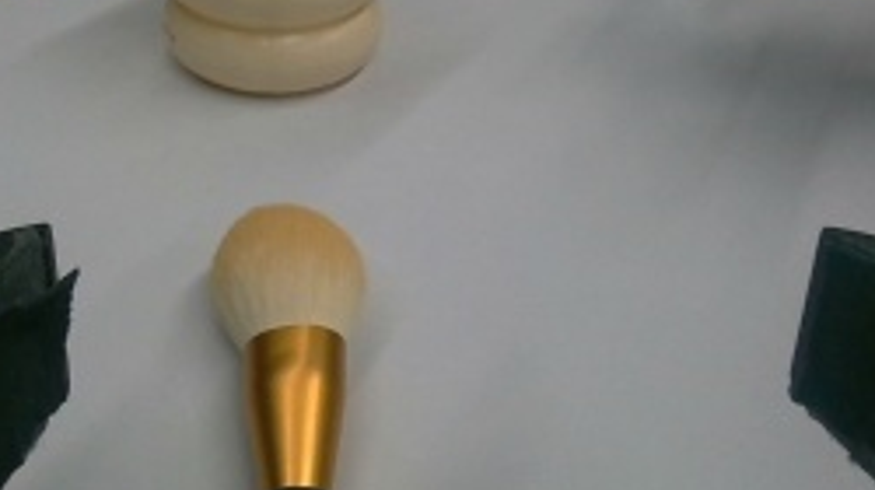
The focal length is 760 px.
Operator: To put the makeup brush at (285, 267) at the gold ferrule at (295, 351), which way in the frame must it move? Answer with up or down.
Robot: down
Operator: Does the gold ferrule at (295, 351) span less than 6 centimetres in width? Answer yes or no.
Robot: yes
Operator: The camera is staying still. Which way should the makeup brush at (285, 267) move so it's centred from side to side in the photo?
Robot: right
